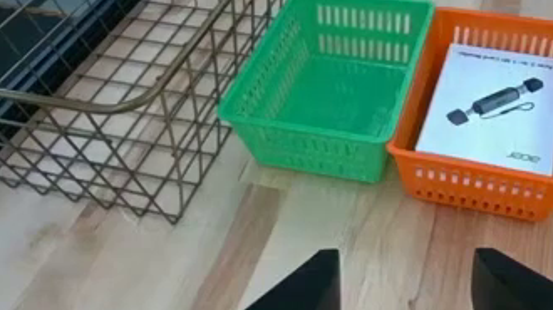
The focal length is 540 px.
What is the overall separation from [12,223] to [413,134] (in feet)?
0.911

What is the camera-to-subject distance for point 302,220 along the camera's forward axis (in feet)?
1.176

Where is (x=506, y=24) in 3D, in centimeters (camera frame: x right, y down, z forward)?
(16.9, -9.6, 38.1)

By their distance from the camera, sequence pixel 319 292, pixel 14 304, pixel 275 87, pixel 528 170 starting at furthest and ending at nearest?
pixel 275 87
pixel 14 304
pixel 528 170
pixel 319 292

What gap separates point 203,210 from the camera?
0.377 meters

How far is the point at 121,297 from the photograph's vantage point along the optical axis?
34.1cm

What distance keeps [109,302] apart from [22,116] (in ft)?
0.646

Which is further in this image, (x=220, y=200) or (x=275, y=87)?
(x=275, y=87)

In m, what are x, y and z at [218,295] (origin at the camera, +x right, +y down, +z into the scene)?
(-0.034, 0.085, 0.332)

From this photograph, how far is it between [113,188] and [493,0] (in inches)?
14.91

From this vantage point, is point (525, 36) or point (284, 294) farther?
point (525, 36)

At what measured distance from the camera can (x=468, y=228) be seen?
332mm

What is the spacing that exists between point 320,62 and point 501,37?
149 millimetres

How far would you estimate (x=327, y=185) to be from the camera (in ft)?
1.230

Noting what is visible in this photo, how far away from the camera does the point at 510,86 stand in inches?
14.17

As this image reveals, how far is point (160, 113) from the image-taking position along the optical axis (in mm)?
450

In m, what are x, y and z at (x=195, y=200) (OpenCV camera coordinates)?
(-0.054, 0.031, 0.384)

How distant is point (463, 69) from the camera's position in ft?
1.243

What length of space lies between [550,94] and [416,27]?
0.382ft

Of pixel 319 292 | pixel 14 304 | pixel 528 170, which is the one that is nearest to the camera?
pixel 319 292

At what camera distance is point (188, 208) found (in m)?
0.380

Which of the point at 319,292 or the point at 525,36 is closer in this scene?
the point at 319,292

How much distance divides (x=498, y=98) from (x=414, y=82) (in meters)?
0.060
